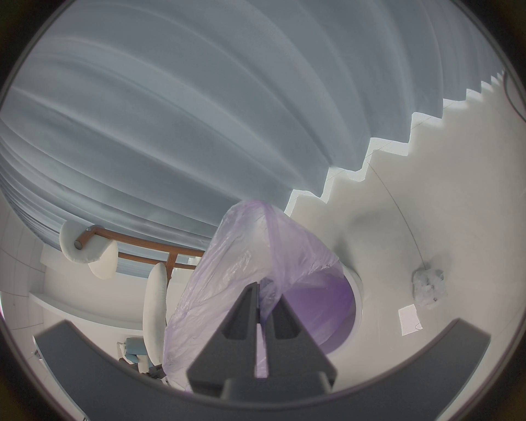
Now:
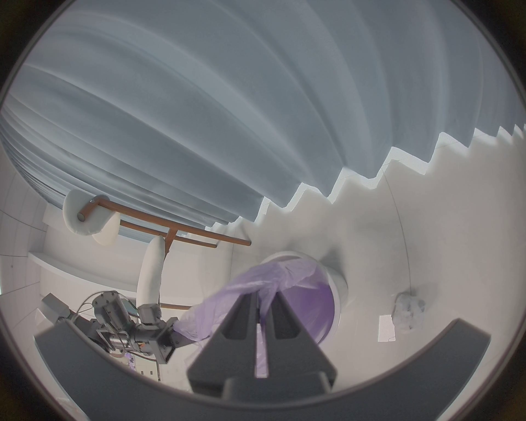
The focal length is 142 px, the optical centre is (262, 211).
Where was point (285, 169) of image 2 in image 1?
[275, 179]
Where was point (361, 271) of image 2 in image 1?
[370, 261]
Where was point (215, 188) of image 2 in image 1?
[210, 208]
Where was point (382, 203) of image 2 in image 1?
[373, 191]
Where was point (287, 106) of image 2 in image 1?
[268, 116]
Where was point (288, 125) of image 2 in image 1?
[271, 133]
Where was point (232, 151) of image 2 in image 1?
[223, 167]
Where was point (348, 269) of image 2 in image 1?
[356, 262]
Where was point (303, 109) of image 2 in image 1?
[282, 117]
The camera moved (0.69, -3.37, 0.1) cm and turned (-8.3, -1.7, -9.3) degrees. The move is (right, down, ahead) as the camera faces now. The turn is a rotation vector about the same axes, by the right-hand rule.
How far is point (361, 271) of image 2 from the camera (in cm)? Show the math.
Match in image 1: (370, 261)
Lens distortion: too large to triangulate
Depth ≈ 36.0 cm
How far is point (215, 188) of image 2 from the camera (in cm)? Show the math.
Match in image 1: (210, 208)
Lens distortion: small
Without the rotation = (210, 208) rotated by (8.3, 1.7, 9.3) degrees = (217, 179)
Shift in y = 179 − 188 = -9 px, too small to triangulate
Depth ≈ 54.0 cm
